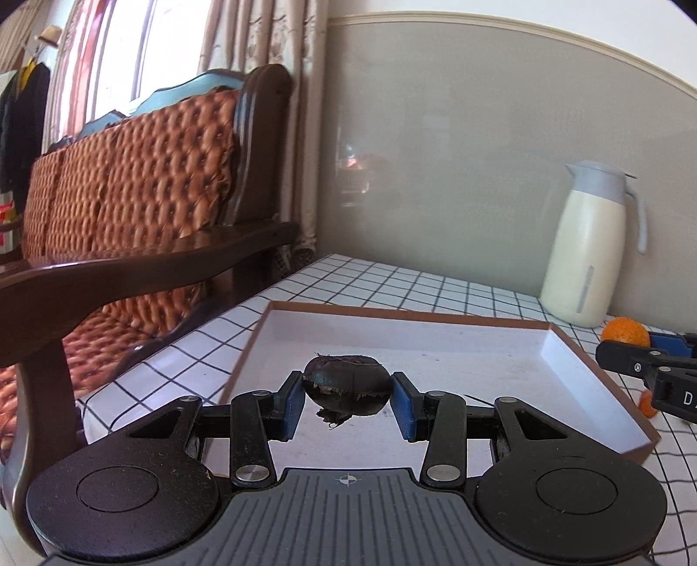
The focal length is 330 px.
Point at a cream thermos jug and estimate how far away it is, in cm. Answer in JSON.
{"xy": [589, 242], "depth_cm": 40.8}
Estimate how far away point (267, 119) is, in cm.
55.0
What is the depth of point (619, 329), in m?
0.160
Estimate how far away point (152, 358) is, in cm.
28.7
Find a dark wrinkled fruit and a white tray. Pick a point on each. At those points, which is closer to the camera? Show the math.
Dark wrinkled fruit: at (349, 385), depth ~ 13.0 cm
White tray: at (485, 360), depth ~ 33.9 cm
Depths: 13.0 < 33.9
Closer to the camera: dark wrinkled fruit
